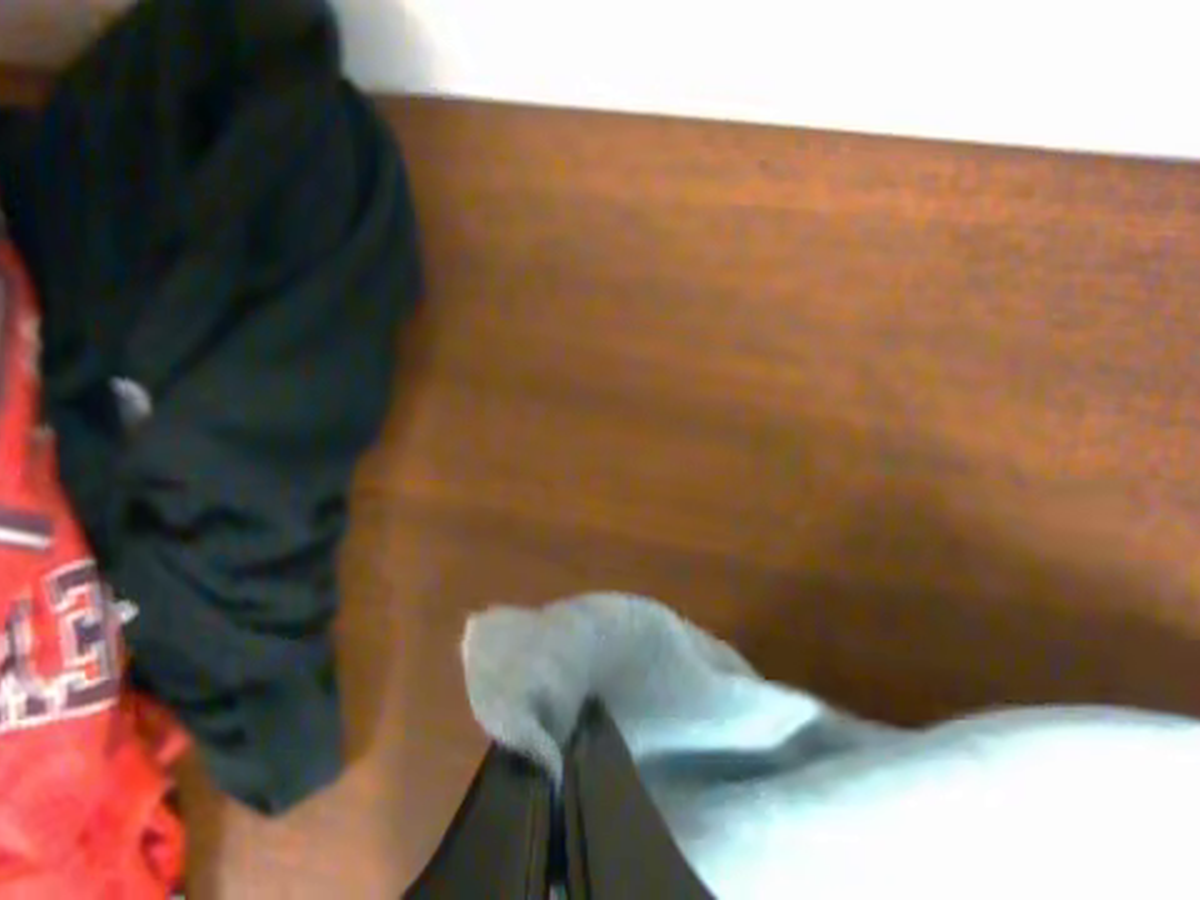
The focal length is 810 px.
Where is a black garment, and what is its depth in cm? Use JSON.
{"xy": [201, 171], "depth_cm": 25.0}
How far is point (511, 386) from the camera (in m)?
0.282
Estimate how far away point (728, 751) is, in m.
0.157
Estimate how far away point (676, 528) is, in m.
0.266
